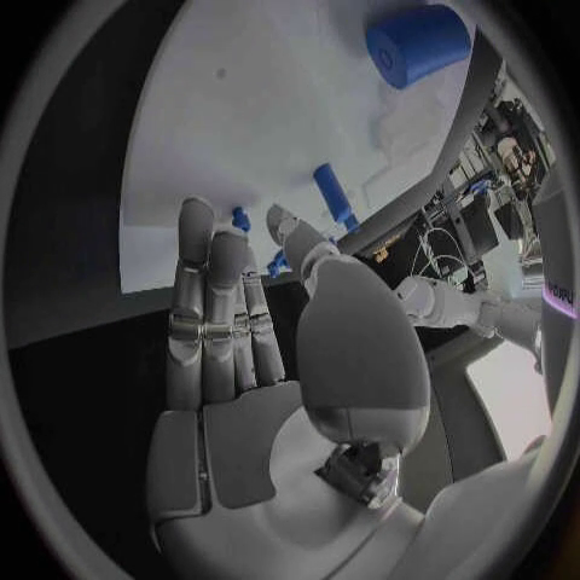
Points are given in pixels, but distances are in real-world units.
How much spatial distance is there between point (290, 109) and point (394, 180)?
0.21 m

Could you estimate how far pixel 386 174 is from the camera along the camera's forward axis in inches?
6.65

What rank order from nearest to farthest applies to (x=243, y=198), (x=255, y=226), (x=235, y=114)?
(x=235, y=114)
(x=243, y=198)
(x=255, y=226)

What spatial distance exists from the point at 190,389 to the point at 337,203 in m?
0.13

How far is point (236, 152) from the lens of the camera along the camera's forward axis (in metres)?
0.08

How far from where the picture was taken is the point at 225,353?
0.266 feet

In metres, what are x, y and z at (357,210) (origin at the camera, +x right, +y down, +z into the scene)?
(0.122, -0.107, 0.250)

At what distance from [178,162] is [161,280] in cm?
12.9

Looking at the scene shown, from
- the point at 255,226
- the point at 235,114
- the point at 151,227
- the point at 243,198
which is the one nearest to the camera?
the point at 235,114

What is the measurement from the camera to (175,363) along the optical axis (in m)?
0.07

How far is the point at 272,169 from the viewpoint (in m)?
0.11

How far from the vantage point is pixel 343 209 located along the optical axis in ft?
0.35

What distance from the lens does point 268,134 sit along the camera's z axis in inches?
3.21

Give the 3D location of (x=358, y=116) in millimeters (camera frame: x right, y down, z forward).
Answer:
(54, -103, 88)

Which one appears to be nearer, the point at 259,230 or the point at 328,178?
the point at 328,178

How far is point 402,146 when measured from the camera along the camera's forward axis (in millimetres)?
133

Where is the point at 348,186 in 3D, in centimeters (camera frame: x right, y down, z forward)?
(7.7, -10.0, 17.6)

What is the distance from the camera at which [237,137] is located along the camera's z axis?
0.07 m

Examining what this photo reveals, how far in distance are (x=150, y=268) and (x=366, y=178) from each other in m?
0.26

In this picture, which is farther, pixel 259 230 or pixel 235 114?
pixel 259 230

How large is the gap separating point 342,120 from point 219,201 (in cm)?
10.3

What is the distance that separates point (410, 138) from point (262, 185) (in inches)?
6.86

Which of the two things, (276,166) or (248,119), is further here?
(276,166)
